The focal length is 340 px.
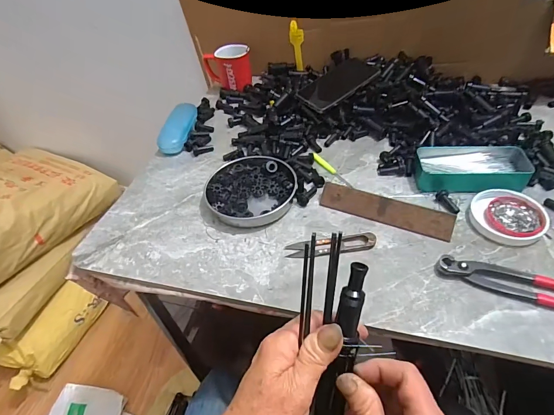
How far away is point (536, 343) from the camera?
350 mm

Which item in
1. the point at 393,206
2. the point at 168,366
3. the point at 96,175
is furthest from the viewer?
the point at 96,175

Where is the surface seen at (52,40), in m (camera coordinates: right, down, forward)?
(-0.957, -0.713, 1.435)

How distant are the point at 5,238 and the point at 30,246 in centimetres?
7.6

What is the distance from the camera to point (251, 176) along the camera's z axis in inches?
21.83

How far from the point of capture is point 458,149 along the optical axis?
0.554m

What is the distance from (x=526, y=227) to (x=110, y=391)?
119.0 cm

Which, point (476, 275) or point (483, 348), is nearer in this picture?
point (483, 348)

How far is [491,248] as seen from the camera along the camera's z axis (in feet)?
1.428

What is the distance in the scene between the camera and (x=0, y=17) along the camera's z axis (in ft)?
4.114

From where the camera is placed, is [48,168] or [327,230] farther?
[48,168]

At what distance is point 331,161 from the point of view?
0.594m

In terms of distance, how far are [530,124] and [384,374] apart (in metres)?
0.594

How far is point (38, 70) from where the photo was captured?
4.688ft

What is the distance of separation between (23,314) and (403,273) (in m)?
1.146

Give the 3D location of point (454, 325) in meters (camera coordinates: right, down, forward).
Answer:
(0.194, 0.129, 0.368)

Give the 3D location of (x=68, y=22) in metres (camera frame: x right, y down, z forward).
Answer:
(-0.898, -0.799, 1.452)

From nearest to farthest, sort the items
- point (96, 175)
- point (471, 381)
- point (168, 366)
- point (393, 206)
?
point (393, 206) < point (471, 381) < point (168, 366) < point (96, 175)

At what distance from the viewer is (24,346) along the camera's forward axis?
106.6 cm

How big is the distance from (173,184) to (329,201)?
10.65 inches

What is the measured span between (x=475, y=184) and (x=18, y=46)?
1.692 meters

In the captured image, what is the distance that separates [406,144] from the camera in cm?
59.2
